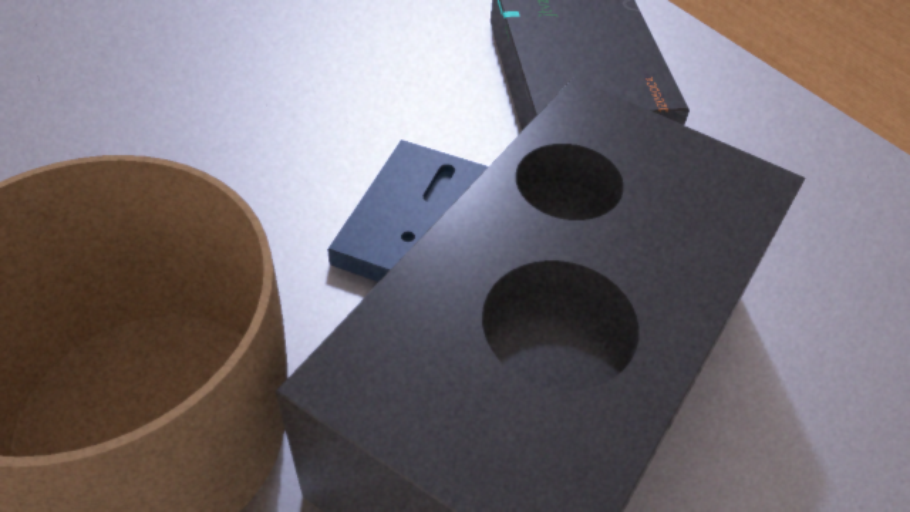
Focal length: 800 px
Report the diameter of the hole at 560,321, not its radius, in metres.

0.05

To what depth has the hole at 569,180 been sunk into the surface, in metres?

0.02

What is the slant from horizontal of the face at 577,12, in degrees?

0

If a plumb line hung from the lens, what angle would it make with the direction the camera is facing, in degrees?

40

